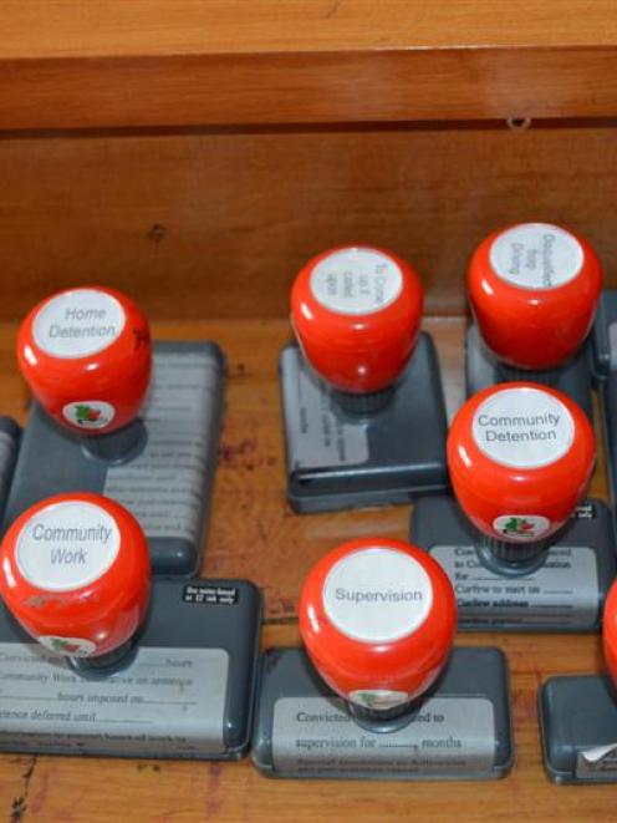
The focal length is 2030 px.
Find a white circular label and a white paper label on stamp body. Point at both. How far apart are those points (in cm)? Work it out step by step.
White circular label: pixel (377, 595), depth ≈ 53.5 cm
White paper label on stamp body: pixel (385, 752), depth ≈ 56.4 cm
Difference across the image ≈ 4.6 cm
Depth difference = 56.4 - 53.5 = 2.9 cm
Straight-line distance = √(difference across the image² + depth difference²) = √(4.6² + 2.9²) = 5.4 cm
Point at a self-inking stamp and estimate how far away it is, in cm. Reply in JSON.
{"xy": [360, 386], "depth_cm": 60.5}
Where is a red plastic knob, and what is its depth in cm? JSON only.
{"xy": [378, 621], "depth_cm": 52.8}
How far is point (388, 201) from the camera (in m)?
0.636
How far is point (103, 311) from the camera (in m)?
0.596
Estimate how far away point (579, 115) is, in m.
0.596
